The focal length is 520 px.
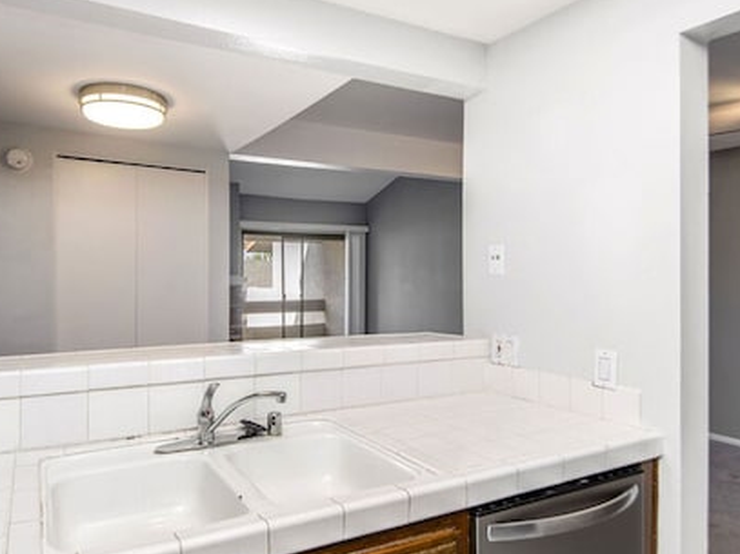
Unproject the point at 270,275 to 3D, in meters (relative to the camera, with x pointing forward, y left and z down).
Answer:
(6.05, 1.21, -0.02)

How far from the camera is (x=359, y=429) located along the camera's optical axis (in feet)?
5.30

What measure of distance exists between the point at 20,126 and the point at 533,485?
3.21 metres

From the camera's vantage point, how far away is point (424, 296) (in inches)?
228

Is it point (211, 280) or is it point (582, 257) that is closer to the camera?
point (582, 257)

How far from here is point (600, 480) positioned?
5.10 feet

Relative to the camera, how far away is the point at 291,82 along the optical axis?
2253 millimetres

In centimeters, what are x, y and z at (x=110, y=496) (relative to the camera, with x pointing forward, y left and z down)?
(125, 66, 56)

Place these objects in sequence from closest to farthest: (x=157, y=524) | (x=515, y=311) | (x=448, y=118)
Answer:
(x=157, y=524) → (x=515, y=311) → (x=448, y=118)

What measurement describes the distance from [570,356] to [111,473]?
1.49 metres

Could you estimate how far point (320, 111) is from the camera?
3373mm

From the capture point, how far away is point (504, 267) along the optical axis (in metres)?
2.11

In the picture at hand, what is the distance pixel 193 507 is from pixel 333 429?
480 millimetres

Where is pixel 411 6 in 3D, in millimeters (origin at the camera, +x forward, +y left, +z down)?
(1811, -133, -936)

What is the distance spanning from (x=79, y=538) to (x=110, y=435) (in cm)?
29

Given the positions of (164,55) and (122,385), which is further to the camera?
(164,55)

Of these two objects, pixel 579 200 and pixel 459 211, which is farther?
pixel 459 211

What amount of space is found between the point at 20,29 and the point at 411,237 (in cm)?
464

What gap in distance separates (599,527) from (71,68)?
2.46 m

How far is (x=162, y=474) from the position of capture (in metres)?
1.33

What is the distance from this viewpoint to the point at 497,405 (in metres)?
1.95

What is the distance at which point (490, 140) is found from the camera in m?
2.17

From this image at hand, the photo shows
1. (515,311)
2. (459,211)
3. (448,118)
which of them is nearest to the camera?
(515,311)
